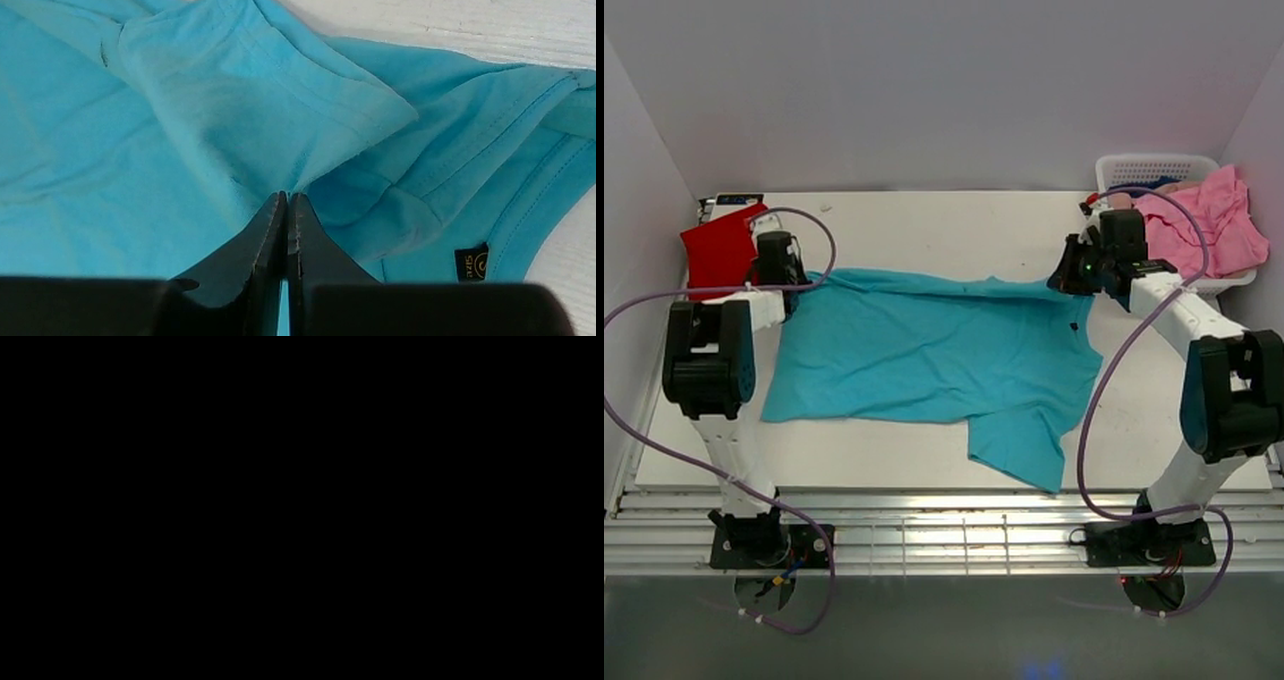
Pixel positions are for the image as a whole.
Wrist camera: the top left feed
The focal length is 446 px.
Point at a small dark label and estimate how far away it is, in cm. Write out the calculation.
Location: (472, 265)
Edges: (456, 261), (487, 261)
Span in pixels = 487 - 456 = 31 px
Real span ≈ 1.4 cm
Depth = focal length · real span / span in pixels = 446 · 1.4 / 31 = 20.1 cm
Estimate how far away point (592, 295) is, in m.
0.206
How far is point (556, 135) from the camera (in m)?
0.205
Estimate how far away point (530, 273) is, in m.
0.216
